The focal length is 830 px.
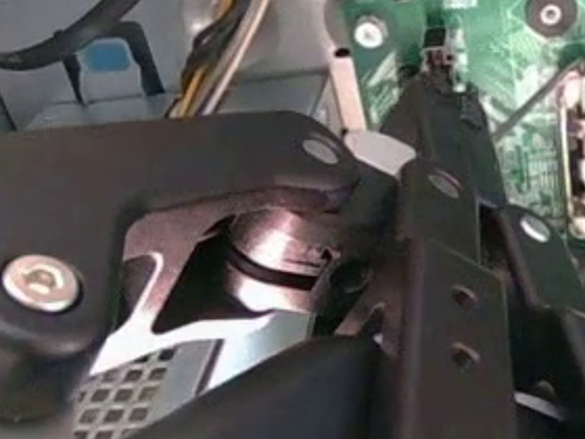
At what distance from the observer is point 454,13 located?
0.644ft

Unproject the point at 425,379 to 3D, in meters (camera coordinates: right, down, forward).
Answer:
(0.012, 0.015, 0.077)

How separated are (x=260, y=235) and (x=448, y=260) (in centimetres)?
2.7

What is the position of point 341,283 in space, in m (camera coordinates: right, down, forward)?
(0.007, 0.009, 0.115)

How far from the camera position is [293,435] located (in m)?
0.075

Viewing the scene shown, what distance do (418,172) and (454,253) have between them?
0.024 metres

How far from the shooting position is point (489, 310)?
9.2 cm

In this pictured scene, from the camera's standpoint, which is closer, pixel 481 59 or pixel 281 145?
pixel 281 145

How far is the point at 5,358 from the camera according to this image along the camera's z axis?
0.228 feet

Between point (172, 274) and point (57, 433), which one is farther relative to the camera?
point (172, 274)

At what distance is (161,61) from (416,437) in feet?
0.589

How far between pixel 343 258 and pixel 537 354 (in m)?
0.030

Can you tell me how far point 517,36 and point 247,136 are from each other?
0.111m

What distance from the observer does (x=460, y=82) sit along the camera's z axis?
0.677 ft

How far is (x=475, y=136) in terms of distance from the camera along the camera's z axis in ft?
0.485

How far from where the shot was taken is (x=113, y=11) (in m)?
0.189

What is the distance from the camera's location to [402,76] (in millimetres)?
207

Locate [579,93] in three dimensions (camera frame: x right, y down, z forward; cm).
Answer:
(7.1, -3.1, 19.7)

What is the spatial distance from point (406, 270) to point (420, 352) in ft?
0.050

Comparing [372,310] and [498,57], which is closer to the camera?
[372,310]

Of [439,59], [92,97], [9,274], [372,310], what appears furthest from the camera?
[92,97]

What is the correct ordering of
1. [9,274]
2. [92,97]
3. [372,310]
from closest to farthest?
[9,274], [372,310], [92,97]

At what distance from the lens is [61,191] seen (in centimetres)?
8.5
